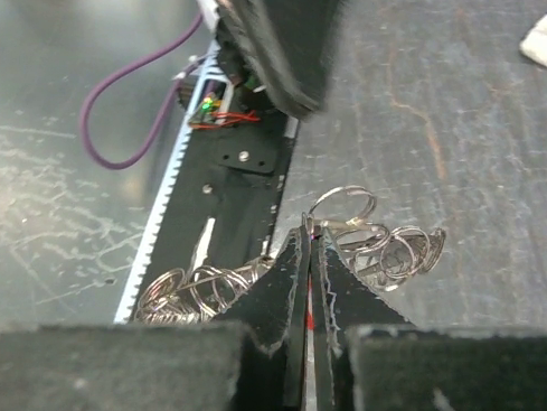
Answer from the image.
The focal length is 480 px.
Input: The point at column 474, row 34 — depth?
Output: about 578 mm
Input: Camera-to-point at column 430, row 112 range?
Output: about 543 mm
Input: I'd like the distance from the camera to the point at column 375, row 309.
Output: about 84 mm
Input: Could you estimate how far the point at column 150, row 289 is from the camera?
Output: about 487 mm
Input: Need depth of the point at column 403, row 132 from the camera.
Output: about 537 mm
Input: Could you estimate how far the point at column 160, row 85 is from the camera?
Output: about 579 mm
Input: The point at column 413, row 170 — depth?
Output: about 519 mm
